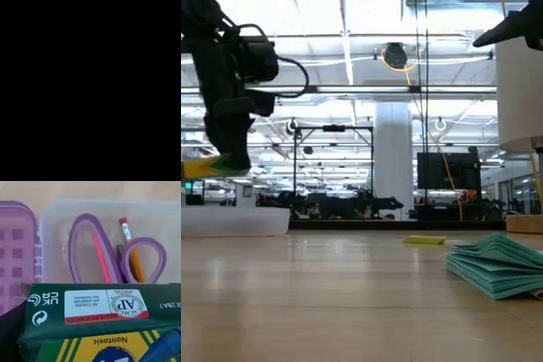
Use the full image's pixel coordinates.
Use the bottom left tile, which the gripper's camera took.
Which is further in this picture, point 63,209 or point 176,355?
point 63,209

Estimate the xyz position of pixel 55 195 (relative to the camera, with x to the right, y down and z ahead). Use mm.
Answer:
(-31, -67, 212)

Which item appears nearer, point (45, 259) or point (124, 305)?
point (124, 305)

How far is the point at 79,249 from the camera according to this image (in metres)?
0.214

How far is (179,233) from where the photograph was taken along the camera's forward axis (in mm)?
213

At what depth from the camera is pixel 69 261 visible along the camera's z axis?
20.6 centimetres

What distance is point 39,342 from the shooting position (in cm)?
7.5

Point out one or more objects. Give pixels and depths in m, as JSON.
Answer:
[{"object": "yellow-green crayon box", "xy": [114, 335], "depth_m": 0.078}]

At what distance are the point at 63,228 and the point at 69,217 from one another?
11 mm

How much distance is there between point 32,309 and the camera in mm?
85

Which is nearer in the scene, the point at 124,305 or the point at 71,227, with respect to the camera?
the point at 124,305

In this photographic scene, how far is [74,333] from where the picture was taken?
0.076 m

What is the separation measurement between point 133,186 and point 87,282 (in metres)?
0.093

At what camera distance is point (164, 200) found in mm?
212

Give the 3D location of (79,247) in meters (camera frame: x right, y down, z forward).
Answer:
(-0.009, -0.022, 0.214)

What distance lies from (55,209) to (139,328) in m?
0.159

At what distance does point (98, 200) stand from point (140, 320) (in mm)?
152

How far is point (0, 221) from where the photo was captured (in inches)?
8.35
